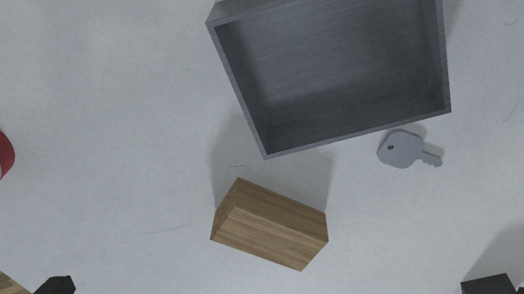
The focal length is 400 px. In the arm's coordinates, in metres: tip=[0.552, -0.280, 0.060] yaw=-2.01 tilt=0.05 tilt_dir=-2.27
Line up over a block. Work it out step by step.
Block: at (269, 226)
Going straight down, the gripper lands at: (286, 55)
Error right in the picture ≈ -0.010 m
Error up in the picture ≈ -0.105 m
Picture right, in the arm's axes = (cos(yaw), sin(yaw)) = (cos(-2.01), sin(-2.01)) = (-0.425, -0.905)
Picture up, in the arm's axes = (-sin(yaw), cos(yaw)) = (0.905, -0.425)
Move = error right × picture right + error up × picture up = -0.010 × (-0.425, -0.905) + (-0.105) × (0.905, -0.425) = (-0.091, 0.054) m
New position = tip + move = (0.552, -0.280) + (-0.091, 0.054) = (0.461, -0.226) m
Distance to move = √((-0.091)² + 0.054²) = 0.106 m
Lined up before the move (within 0.02 m)? 0.106 ≥ 0.02, so no
